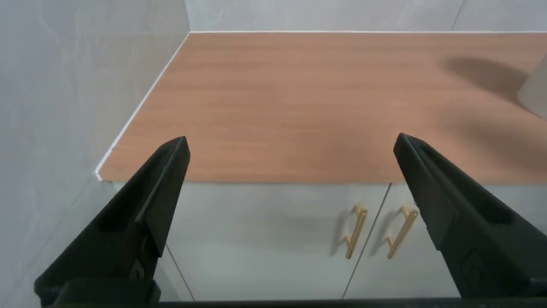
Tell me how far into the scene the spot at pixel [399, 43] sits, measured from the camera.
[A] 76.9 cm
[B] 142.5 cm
[A]
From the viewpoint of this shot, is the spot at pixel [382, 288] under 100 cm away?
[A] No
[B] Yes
[B]
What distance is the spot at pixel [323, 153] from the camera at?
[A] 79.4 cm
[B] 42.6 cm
[B]
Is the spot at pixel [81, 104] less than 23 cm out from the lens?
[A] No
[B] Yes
[A]
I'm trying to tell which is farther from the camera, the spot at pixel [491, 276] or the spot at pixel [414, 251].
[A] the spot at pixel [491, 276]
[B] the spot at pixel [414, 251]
[B]
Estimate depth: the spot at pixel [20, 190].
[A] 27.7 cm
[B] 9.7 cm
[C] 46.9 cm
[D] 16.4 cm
[A]
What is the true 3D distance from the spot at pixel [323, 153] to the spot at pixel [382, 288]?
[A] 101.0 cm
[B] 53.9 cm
[B]
